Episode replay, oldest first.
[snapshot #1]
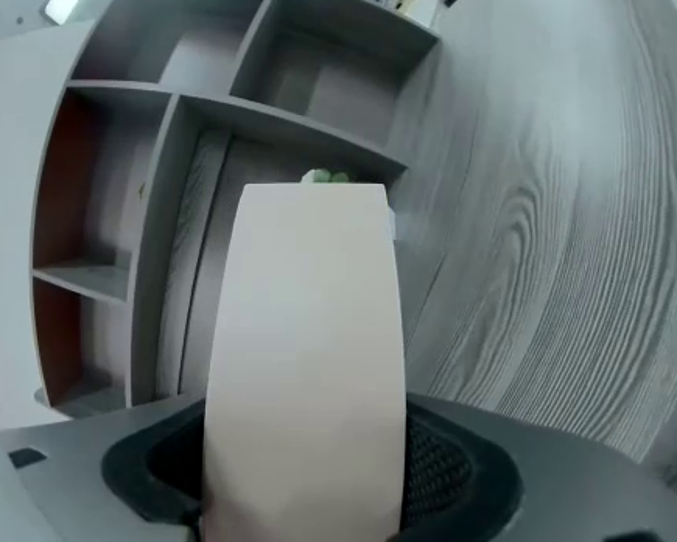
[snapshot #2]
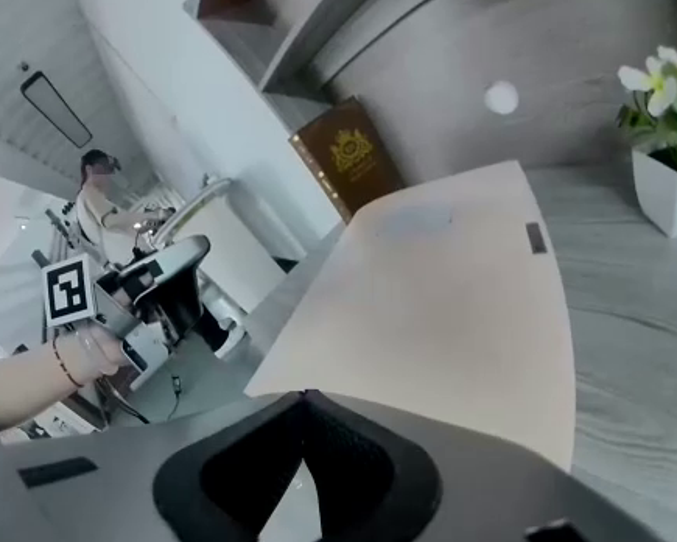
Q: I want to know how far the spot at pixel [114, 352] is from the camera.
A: 16.9 centimetres
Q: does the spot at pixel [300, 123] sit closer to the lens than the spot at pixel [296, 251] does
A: yes
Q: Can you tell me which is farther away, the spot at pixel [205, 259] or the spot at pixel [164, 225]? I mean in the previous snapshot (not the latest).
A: the spot at pixel [205, 259]
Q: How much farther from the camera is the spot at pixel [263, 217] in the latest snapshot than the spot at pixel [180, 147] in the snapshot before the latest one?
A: 108.3 centimetres
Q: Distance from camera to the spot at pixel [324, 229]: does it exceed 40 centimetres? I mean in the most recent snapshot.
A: yes
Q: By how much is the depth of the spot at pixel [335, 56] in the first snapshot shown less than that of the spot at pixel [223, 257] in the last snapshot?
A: 57.6 centimetres
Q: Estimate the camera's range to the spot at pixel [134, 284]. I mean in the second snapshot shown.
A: 18.4 centimetres
